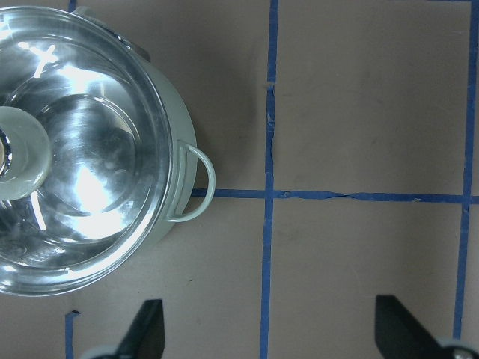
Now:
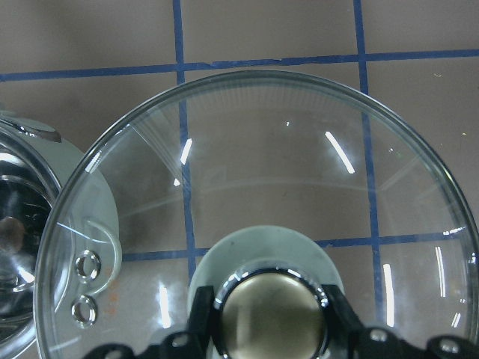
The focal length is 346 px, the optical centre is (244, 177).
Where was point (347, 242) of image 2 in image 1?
[436, 198]
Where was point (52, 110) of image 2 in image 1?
[135, 30]
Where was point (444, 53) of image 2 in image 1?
out of view
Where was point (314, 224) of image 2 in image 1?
[403, 175]
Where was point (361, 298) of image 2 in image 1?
[443, 258]
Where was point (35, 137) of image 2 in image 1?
[132, 48]
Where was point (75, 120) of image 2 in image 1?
[159, 42]
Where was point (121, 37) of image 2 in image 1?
out of view
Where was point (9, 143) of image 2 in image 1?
[110, 49]
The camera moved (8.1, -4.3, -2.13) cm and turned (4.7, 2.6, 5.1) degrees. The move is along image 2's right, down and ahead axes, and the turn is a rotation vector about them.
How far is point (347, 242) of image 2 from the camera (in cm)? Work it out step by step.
Same point in image 1: (436, 198)
Lens distortion: small
Corrected for the turn = (436, 198) rotated by (-4.7, -2.6, -5.1) degrees = (419, 210)
Shift in x = 419 - 347 = 72 px
Pixels from centre = 419 - 244 = 175 px
Depth = (focal length · move right - pixels from centre · move ahead) / shift = (346 · 8.1 - 175 · (-2.13)) / 72 = (2802.6 - (-372.75)) / 72 = 3175.35 / 72 = 44.1 cm
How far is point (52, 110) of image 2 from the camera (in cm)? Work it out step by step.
Same point in image 1: (135, 30)
Lens distortion: small
Corrected for the turn = (135, 30) rotated by (-4.7, -2.6, -5.1) degrees = (110, 71)
Shift in x = 110 - 52 = 58 px
Pixels from centre = 110 - 244 = -134 px
Depth = (focal length · move right - pixels from centre · move ahead) / shift = (346 · 8.1 - (-134) · (-2.13)) / 58 = (2802.6 - 285.42) / 58 = 2517.18 / 58 = 43.4 cm
